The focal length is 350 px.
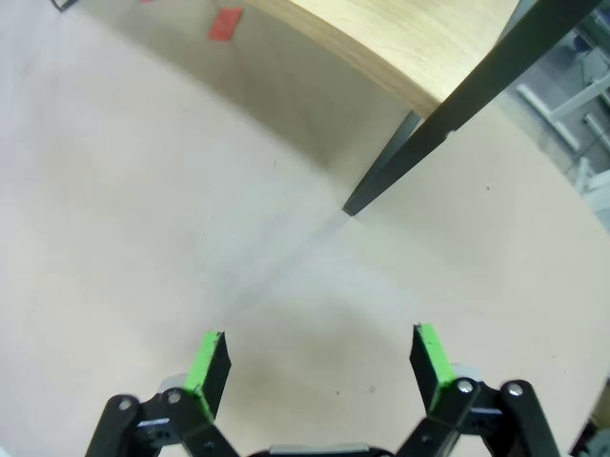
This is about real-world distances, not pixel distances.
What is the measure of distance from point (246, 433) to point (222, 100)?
0.27m

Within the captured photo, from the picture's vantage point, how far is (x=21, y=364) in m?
0.21

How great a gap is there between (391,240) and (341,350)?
0.10 metres

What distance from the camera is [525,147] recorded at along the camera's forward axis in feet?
1.01

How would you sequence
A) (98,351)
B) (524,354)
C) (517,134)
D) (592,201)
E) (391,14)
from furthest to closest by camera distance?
1. (592,201)
2. (517,134)
3. (524,354)
4. (98,351)
5. (391,14)

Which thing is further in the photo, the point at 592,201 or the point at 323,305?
the point at 592,201

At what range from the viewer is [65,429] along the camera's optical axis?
21.1cm

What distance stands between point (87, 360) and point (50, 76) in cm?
27.9

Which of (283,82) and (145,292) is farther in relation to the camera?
(283,82)

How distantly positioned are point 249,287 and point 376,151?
0.15 m

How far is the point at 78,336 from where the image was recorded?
0.23m

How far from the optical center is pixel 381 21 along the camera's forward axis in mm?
114

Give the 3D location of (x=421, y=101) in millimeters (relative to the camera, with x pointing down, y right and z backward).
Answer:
(-51, 44, -118)

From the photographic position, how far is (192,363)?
237 mm

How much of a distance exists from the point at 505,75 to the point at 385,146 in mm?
205

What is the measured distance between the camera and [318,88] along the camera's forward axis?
284 mm

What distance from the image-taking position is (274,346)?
0.25 meters

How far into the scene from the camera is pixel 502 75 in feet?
0.26

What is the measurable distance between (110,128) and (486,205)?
13.62 inches

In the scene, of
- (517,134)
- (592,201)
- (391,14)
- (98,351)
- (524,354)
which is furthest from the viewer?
(592,201)

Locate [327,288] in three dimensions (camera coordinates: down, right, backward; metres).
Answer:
(0.039, 0.017, -0.259)

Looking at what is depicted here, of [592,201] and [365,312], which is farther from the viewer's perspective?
[592,201]

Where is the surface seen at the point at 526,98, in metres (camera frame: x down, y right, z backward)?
(-0.662, 1.053, -1.303)
